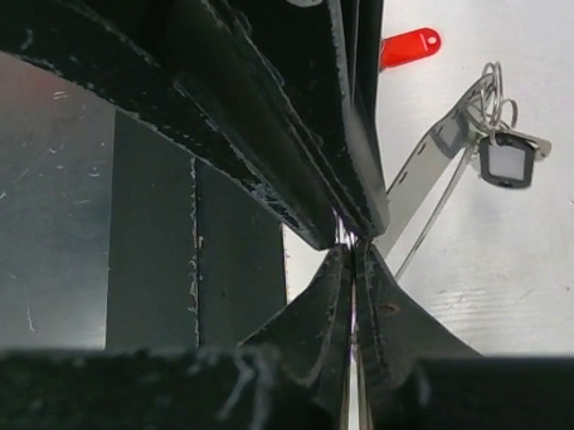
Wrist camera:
which one is more distant the spot at pixel (506, 10) or the spot at pixel (116, 58)
Answer in JSON.
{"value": "spot at pixel (506, 10)"}

Which one's further back, the spot at pixel (492, 190) or the spot at pixel (327, 318)? Answer in JSON.
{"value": "spot at pixel (492, 190)"}

In terms of distance to the camera, which is greater: the spot at pixel (168, 57) or the spot at pixel (300, 151)? Answer in JSON.
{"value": "spot at pixel (300, 151)"}

Depth reading at the spot at pixel (477, 392) (mm)? Answer in JSON.
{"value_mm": 31}

Distance from the spot at pixel (506, 10) to the spot at pixel (116, 58) (mm)? Answer in JSON.
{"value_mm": 348}

Using depth, how far is the spot at pixel (300, 151) from the spot at pixel (477, 392) (mm)? Answer in JSON.
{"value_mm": 90}

